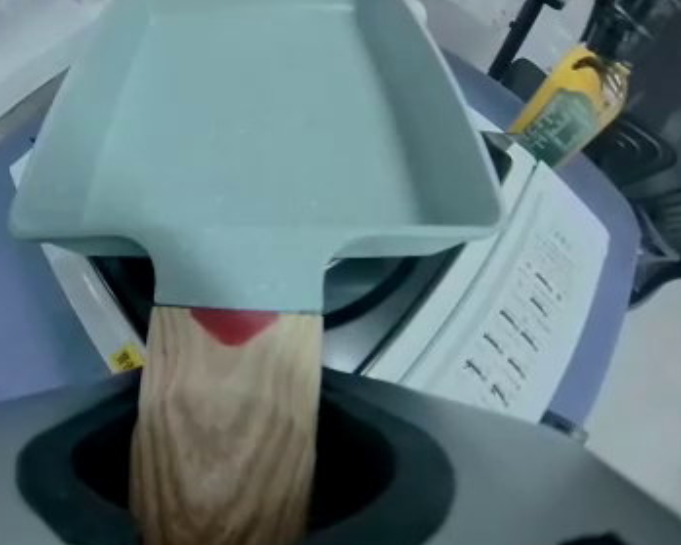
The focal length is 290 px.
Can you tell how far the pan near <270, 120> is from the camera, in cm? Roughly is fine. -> 13 cm
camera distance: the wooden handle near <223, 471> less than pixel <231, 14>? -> Yes
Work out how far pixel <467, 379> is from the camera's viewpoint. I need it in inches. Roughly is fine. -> 6 in
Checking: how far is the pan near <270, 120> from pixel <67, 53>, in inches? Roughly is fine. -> 19 in
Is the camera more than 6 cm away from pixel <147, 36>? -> Yes
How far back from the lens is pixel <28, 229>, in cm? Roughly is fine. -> 7 cm
